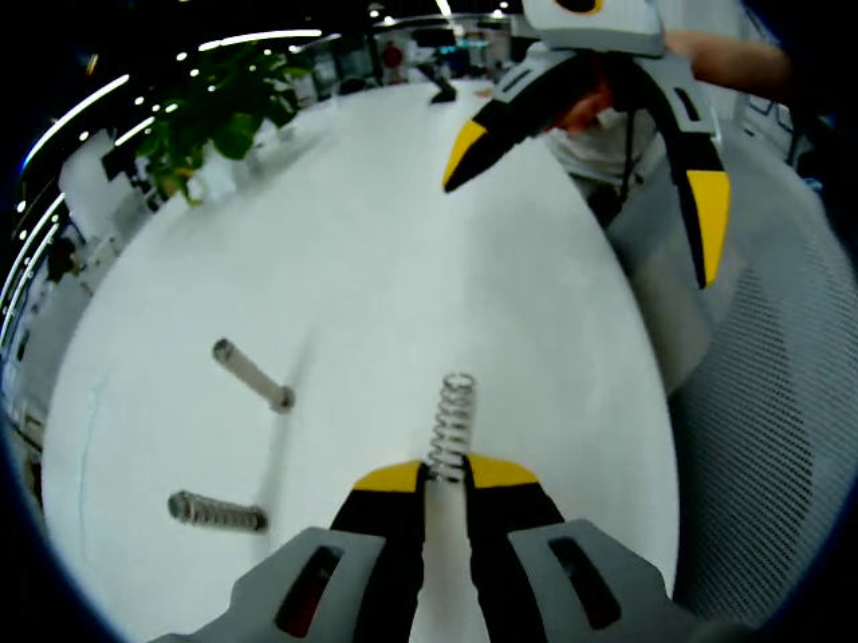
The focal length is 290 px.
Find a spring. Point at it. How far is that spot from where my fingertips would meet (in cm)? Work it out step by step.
Where the fingertips would meet: at (446, 461), depth ≈ 11.6 cm
Spring: at (451, 442), depth ≈ 12.4 cm
Forward = object depth − fingertip depth = 12.4 − 11.6 = 0.8 cm
Right of the fingertips ≈ 0.2 cm
Down from the fingertips ≈ -0.6 cm
Distance = √(forward² + right² + down²) = √(0.8² + 0.2² + (-0.6)²) = 1.0 cm
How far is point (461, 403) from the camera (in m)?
0.136
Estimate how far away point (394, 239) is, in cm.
21.9
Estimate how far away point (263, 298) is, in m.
0.197
